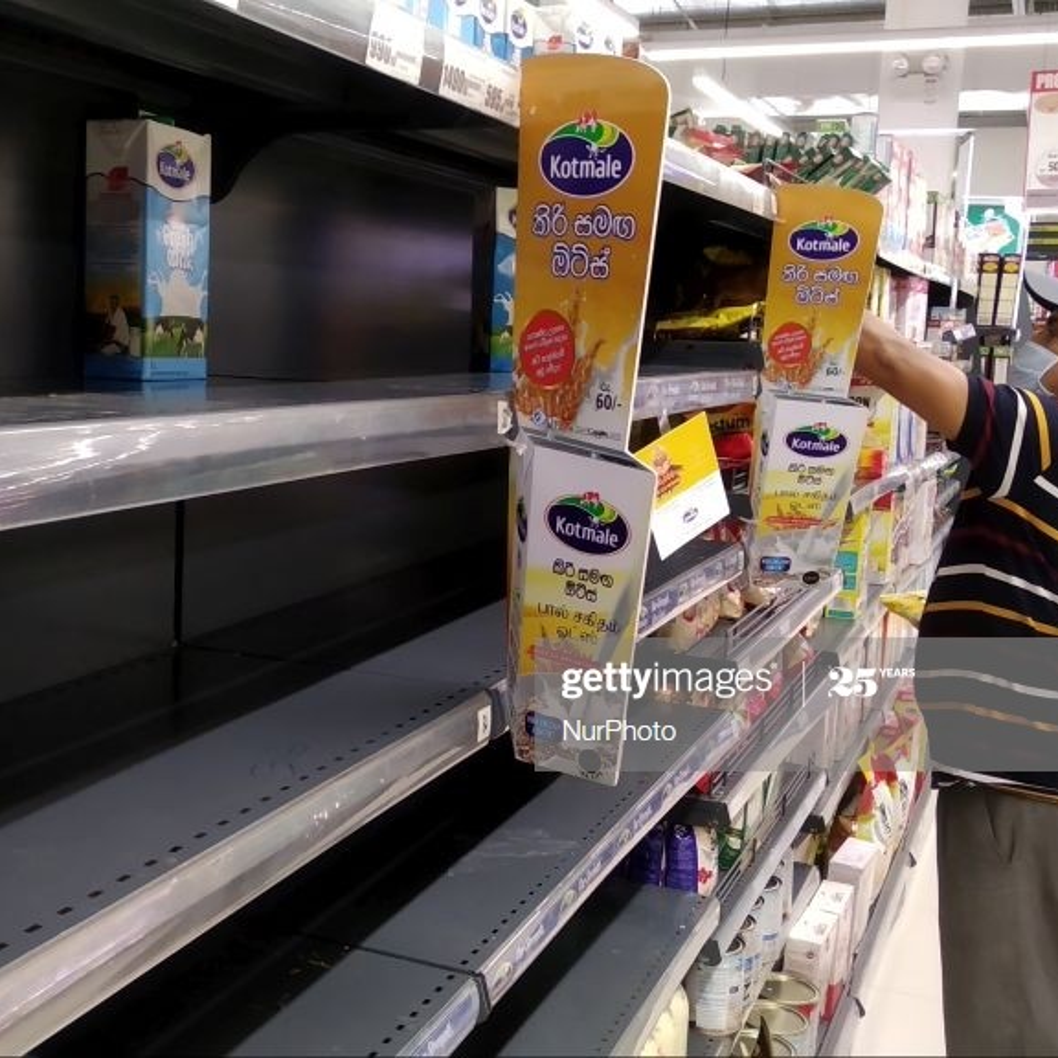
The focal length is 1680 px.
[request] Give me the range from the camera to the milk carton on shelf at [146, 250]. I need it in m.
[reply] Somewhere near 1.402 metres.
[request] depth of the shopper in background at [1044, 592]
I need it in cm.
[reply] Approximately 224.2 centimetres.
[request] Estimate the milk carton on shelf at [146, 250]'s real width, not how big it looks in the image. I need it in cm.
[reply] Probably around 10.3 centimetres.
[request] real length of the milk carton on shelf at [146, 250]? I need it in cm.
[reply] About 22.1 centimetres, I think.
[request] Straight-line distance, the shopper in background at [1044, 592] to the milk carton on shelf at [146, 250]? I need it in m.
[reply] 1.415 metres or so.
